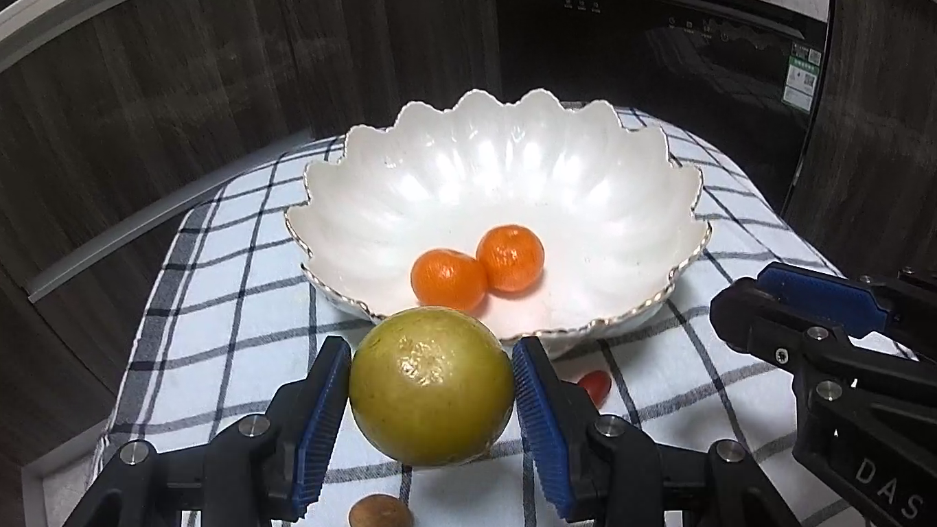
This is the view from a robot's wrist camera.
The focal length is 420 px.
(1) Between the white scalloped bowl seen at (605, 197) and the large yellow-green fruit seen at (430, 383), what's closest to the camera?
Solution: large yellow-green fruit
